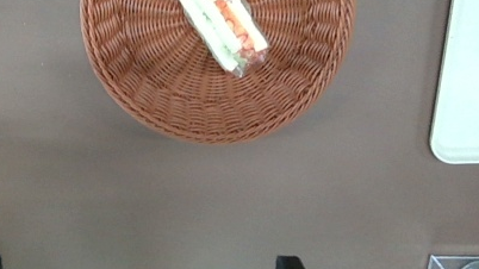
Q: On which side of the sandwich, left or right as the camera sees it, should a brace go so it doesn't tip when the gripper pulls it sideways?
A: Left
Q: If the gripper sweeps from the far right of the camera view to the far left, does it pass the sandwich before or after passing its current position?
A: Before
